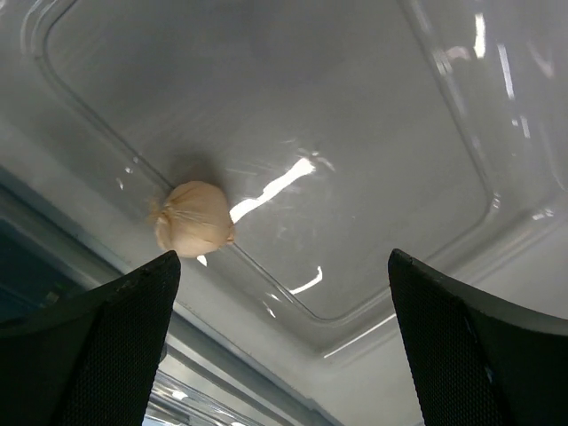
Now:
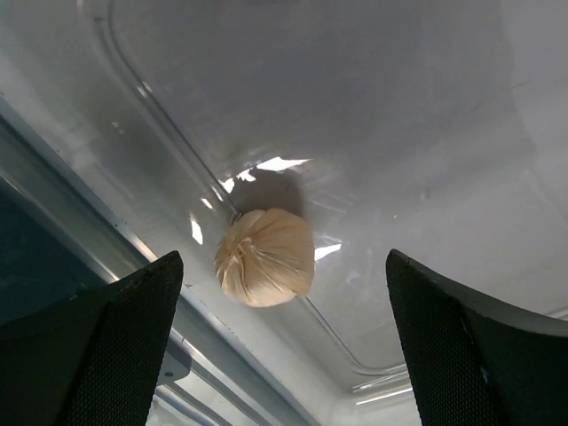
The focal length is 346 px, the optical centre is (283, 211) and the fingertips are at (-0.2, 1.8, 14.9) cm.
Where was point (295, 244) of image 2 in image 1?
[204, 204]
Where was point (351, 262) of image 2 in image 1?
[278, 217]
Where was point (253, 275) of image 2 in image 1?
[175, 231]
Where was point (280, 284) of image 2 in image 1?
[194, 235]
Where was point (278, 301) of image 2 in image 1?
[201, 250]
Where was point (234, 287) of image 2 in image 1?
[165, 243]
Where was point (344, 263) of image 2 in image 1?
[272, 219]
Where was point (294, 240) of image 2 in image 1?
[204, 201]
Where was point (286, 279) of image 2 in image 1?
[197, 230]
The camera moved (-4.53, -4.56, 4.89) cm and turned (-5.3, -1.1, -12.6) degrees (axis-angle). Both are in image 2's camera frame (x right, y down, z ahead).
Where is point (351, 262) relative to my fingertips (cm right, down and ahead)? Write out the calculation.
Same point in image 1: (278, 217)
Lens distortion: small
Without the rotation = (278, 217) rotated by (5.3, 1.1, 12.6) degrees = (287, 185)
Parallax in y = 185 − 262 = -77 px
Pixels from centre = 185 − 211 = -26 px
Depth = (focal length × move down − pixels from centre × move ahead) ÷ parallax = (346 × (-4.56) − (-26) × 4.89) ÷ (-77) = (-1577.76 − (-127.14)) ÷ (-77) = -1450.62 ÷ (-77) = 18.8 cm
Right of the camera = (x − centre x) × depth ÷ focal length = (351 − 283) × 18.8 ÷ 346 = 3.7 cm
Down from the camera = (y − centre y) × depth ÷ focal length = (262 − 211) × 18.8 ÷ 346 = 2.8 cm
From the fingertips = (right, down, depth) − fingertips = (3.7, 2.8, 18.8) − (-0.2, 1.8, 14.9) = (3.9, 1.0, 3.9) cm
Between the fingers? no
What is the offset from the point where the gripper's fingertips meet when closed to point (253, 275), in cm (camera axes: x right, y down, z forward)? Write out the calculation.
Same point in image 1: (175, 231)
Lens distortion: small
Without the rotation = (175, 231) rotated by (5.3, 1.1, 12.6) degrees = (184, 176)
Parallax in y = 176 − 275 = -99 px
Pixels from centre = 176 − 211 = -35 px
Depth = (focal length × move down − pixels from centre × move ahead) ÷ parallax = (346 × (-4.56) − (-35) × 4.89) ÷ (-99) = (-1577.76 − (-171.15)) ÷ (-99) = -1406.61 ÷ (-99) = 14.2 cm
Right of the camera = (x − centre x) × depth ÷ focal length = (253 − 283) × 14.2 ÷ 346 = -1.2 cm
Down from the camera = (y − centre y) × depth ÷ focal length = (275 − 211) × 14.2 ÷ 346 = 2.6 cm
From the fingertips = (right, down, depth) − fingertips = (-1.2, 2.6, 14.2) − (-0.2, 1.8, 14.9) = (-1.0, 0.8, -0.7) cm
Between the fingers? yes
